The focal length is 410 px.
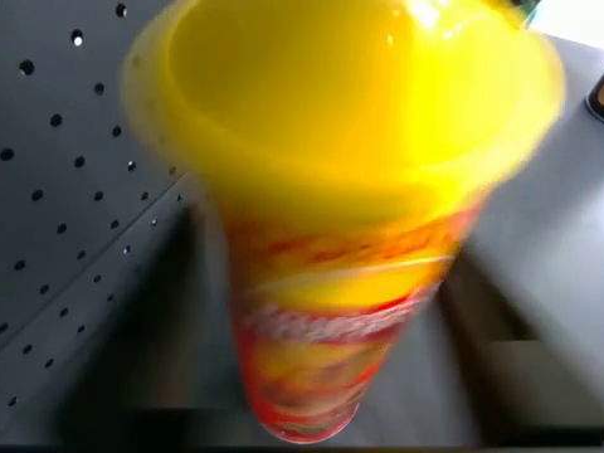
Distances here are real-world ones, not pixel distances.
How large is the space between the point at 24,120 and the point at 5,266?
73 millimetres

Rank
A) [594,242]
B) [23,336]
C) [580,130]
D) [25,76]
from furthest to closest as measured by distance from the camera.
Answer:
[580,130], [594,242], [23,336], [25,76]

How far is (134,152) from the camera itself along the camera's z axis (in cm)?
23.3

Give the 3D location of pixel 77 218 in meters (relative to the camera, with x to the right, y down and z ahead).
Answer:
(-0.122, -0.004, 0.216)

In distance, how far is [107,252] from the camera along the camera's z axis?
0.243 metres

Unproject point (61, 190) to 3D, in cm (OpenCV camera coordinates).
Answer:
(-12.3, -1.8, 20.2)

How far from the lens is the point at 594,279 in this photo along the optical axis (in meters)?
0.270

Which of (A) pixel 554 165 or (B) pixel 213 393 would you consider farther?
(A) pixel 554 165

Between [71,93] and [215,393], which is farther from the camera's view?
[215,393]

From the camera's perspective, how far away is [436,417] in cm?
22.1

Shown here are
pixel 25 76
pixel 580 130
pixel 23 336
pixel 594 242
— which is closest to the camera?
pixel 25 76

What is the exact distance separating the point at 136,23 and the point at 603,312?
31.2cm

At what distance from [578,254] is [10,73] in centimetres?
33.8

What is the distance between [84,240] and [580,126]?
0.406m

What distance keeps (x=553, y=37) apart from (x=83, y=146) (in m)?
0.496

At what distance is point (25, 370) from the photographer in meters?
0.222

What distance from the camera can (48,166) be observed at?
0.191 m

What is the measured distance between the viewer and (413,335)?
24.9 cm

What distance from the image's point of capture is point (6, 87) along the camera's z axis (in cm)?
16.2

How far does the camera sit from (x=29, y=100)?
17.2cm

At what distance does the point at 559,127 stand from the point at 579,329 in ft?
0.655

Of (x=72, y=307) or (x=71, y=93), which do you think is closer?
(x=71, y=93)

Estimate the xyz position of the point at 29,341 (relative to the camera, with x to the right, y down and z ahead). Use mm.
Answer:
(-152, 64, 218)
